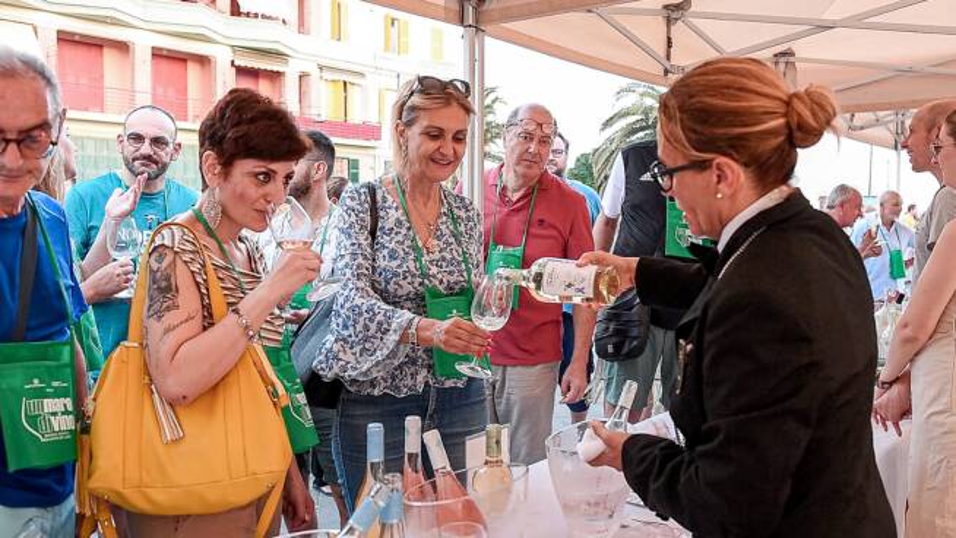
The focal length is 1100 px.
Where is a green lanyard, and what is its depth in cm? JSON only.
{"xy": [415, 237], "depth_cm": 255.1}
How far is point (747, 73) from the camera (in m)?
1.68
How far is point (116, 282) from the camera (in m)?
2.93
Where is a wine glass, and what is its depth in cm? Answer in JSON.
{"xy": [291, 227], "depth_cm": 212.2}
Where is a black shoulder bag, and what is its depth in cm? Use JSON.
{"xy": [322, 329], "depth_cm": 278.6}
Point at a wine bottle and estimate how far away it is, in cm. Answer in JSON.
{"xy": [566, 281], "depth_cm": 218.7}
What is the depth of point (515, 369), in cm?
337.8
